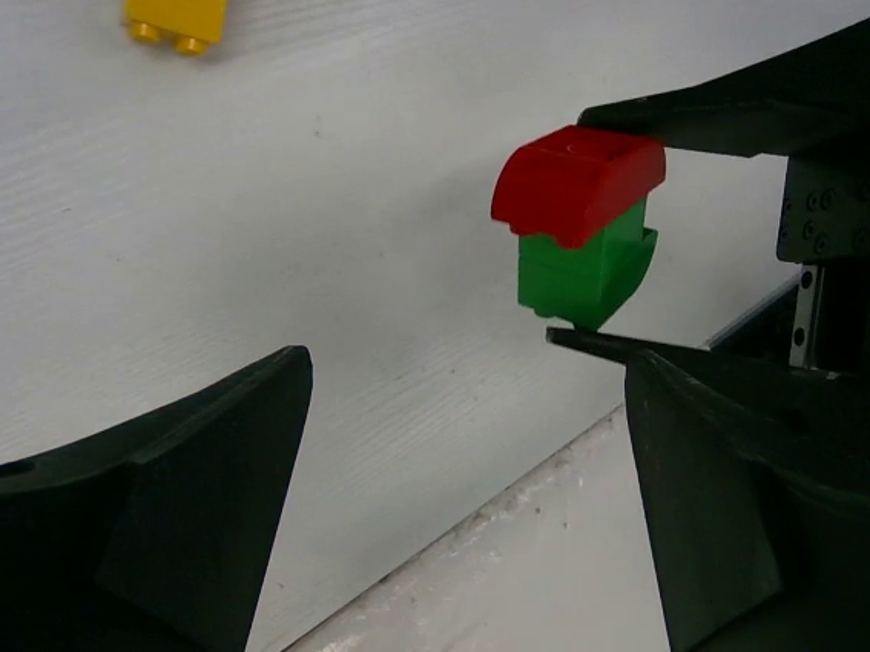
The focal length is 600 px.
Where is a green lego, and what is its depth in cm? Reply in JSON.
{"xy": [580, 284], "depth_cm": 19.7}
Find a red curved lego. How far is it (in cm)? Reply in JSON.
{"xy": [577, 177], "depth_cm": 17.5}
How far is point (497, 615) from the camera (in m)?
0.44
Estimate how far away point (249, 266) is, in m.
0.28
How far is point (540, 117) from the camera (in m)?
0.35
